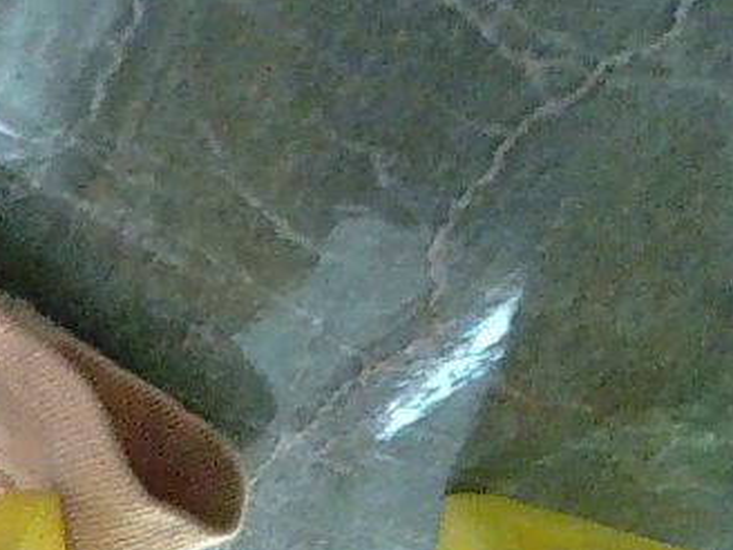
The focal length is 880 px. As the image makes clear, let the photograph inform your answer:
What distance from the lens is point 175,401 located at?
3.52 inches

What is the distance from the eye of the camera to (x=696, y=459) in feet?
0.274

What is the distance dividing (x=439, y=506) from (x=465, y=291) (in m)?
0.029

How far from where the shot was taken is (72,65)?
0.067 meters

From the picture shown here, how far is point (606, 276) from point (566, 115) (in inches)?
0.58

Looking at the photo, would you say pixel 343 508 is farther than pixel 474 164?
Yes

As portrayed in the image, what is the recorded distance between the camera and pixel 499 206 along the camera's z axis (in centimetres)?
7.0

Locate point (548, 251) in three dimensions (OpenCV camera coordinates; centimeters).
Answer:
(1.4, -0.2, 7.2)

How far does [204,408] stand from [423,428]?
2.2 centimetres

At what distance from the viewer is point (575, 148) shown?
0.215 feet

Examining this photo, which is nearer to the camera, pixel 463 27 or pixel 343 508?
pixel 463 27

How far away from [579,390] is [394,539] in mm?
30

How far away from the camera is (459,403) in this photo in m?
0.084

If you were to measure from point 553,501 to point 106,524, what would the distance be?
4.5 cm

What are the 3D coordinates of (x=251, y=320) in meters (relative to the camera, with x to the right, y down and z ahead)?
(-0.011, 0.004, 0.081)

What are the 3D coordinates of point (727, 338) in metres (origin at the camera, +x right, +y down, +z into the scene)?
(0.028, 0.005, 0.075)

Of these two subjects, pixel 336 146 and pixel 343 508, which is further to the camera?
pixel 343 508

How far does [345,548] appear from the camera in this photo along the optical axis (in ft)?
0.329

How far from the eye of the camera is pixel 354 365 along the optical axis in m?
0.083

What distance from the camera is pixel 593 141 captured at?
2.56 inches

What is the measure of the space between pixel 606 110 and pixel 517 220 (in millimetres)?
11
